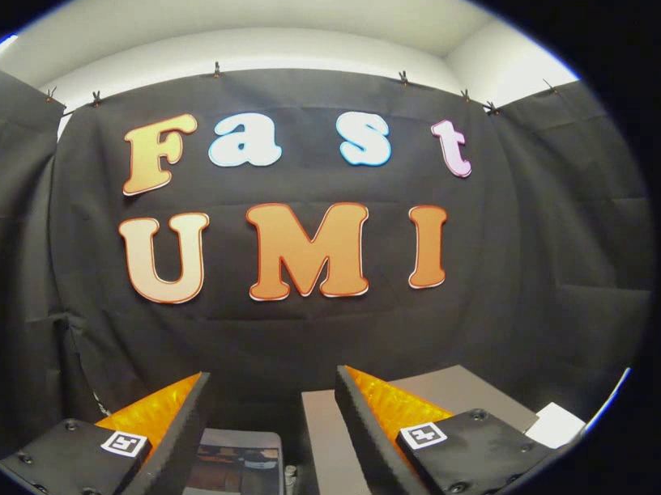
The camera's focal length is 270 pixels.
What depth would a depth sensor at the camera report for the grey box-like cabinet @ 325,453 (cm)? 28.1 centimeters.
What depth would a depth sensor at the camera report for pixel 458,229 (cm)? 88.9 centimeters.
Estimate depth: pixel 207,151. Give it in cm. 76.6 centimeters.
